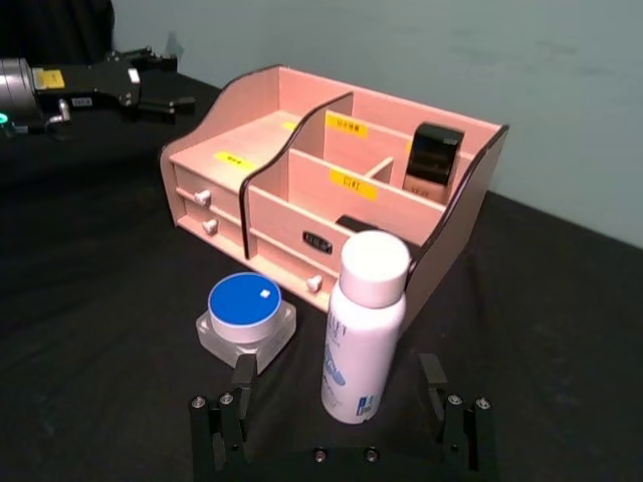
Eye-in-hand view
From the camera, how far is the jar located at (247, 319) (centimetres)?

approximately 27.8 centimetres

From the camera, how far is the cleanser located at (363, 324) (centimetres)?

approximately 21.0 centimetres

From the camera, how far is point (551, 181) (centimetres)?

approximately 49.4 centimetres

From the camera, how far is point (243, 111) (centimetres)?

approximately 45.8 centimetres

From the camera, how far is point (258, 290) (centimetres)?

approximately 30.0 centimetres

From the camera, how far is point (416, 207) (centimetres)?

approximately 31.9 centimetres

